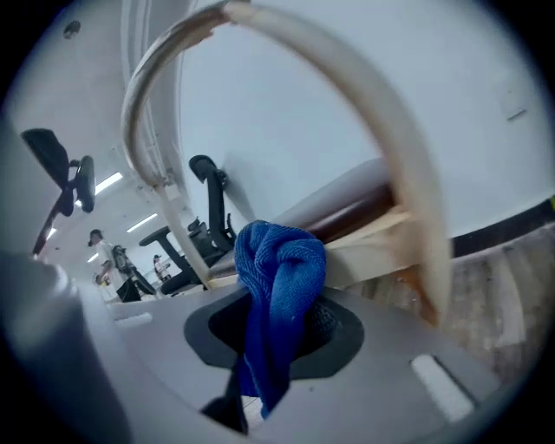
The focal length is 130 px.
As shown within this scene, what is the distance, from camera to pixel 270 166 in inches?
24.97

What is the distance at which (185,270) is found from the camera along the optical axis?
637 mm

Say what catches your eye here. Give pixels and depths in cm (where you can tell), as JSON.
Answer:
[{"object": "cloth", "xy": [278, 278], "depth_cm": 7.9}, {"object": "curved leg", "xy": [417, 217]}]

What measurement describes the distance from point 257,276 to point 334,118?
18.34 inches

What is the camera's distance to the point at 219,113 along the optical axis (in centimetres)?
68.6

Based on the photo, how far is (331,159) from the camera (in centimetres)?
40.8

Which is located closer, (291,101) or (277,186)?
(291,101)

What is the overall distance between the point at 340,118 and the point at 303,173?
25.1cm

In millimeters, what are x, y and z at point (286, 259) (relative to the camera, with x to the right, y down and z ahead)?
(5, 26, 81)

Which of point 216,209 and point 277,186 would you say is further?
point 216,209

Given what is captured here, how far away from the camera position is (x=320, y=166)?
0.450 m

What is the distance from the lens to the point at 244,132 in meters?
0.631

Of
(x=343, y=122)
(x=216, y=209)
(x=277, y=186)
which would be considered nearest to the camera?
(x=343, y=122)

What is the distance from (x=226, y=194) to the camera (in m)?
1.199

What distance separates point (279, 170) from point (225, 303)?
0.608 meters

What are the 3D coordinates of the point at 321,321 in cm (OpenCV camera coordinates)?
(2.7, 6.5, 6.9)

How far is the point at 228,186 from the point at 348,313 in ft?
3.883

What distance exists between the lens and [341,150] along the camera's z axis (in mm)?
369
